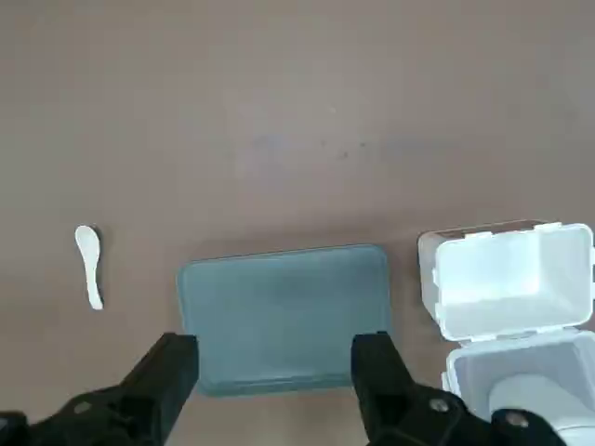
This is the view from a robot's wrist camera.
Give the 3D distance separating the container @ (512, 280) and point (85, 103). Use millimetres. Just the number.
752

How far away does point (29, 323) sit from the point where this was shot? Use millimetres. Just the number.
623

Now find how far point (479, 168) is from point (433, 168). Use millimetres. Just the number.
74

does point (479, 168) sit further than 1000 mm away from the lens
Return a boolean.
false

